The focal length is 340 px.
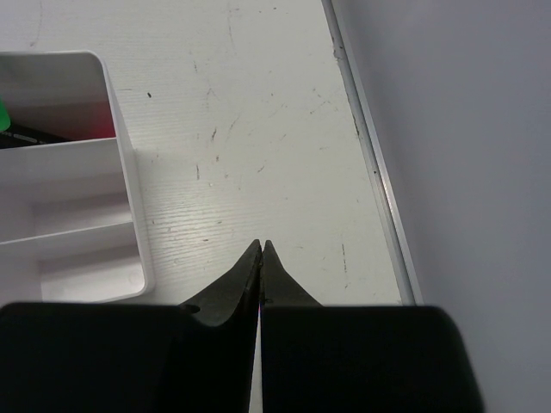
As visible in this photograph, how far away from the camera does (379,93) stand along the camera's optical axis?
0.429m

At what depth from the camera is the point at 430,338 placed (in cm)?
3.2

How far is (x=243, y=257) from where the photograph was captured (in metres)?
0.123

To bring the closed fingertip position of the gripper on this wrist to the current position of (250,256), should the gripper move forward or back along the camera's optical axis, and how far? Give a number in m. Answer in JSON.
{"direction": "back", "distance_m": 0.026}

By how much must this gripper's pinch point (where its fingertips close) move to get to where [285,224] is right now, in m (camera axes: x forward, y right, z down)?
(0.195, 0.016, -0.004)

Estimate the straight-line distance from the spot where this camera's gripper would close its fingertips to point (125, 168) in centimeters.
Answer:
12.0

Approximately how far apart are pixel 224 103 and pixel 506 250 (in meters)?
0.310

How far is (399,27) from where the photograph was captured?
38.5 cm

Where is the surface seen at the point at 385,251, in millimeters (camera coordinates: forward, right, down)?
(364, 118, 43)

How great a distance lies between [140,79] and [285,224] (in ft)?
0.691

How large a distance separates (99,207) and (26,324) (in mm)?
302

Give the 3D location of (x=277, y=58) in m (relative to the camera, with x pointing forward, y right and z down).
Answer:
(0.389, 0.002, -0.178)

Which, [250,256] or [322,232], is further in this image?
[322,232]

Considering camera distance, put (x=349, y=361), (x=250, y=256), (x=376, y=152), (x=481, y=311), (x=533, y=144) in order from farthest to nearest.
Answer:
1. (x=376, y=152)
2. (x=481, y=311)
3. (x=533, y=144)
4. (x=250, y=256)
5. (x=349, y=361)

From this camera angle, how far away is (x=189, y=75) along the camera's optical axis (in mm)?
358

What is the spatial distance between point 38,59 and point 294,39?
28.6 cm

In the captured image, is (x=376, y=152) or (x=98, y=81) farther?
(x=376, y=152)

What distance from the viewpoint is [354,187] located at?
0.373m

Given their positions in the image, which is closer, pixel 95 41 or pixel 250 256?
pixel 250 256

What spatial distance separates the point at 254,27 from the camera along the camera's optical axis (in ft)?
1.282

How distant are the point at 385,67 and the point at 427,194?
0.168 m

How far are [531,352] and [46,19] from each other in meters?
0.559

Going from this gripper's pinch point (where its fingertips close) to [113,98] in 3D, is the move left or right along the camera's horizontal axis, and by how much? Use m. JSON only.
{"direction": "left", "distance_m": 0.097}

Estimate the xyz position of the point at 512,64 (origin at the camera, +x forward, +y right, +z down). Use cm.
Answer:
(27.3, 19.4, -12.0)

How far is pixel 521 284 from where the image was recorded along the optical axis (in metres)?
0.295

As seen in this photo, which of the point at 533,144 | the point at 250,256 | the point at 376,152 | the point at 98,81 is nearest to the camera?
the point at 250,256

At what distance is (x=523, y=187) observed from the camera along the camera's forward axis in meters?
0.280
